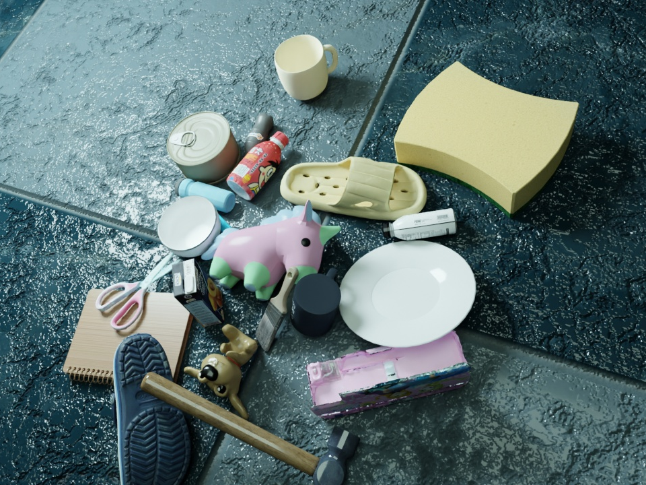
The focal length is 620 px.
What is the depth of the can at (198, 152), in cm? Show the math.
Edge pixels: (166, 147), (238, 147)
Real size ≈ 13.9 cm
Apparent size = 238 - 166 = 72 px
Distance = focal length * real size / apparent size = 620 * 13.9 / 72 = 119.7 cm
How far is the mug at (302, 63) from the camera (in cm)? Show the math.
Edge pixels: (305, 34), (305, 100)
Real size ≈ 12.8 cm
Apparent size = 100 - 34 = 66 px
Distance = focal length * real size / apparent size = 620 * 12.8 / 66 = 120.2 cm
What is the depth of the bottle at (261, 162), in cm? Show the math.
Edge pixels: (285, 134), (236, 193)
Real size ≈ 14.3 cm
Apparent size = sqrt((285 - 236)^2 + (193 - 134)^2) = 77 px
Distance = focal length * real size / apparent size = 620 * 14.3 / 77 = 115.1 cm
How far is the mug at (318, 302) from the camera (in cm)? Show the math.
Edge pixels: (329, 269), (319, 336)
Real size ≈ 10.6 cm
Apparent size = sqrt((329 - 319)^2 + (336 - 269)^2) = 68 px
Distance = focal length * real size / apparent size = 620 * 10.6 / 68 = 96.6 cm
